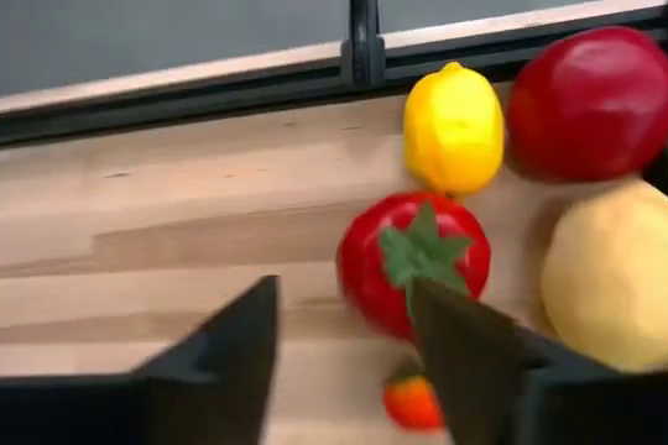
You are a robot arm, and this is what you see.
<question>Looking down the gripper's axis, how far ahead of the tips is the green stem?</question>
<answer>0.050 meters.</answer>
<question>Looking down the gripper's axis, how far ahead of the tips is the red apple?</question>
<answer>0.081 meters.</answer>
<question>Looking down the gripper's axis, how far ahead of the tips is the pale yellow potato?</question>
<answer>0.043 meters.</answer>
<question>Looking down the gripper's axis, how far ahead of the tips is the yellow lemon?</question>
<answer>0.096 meters.</answer>
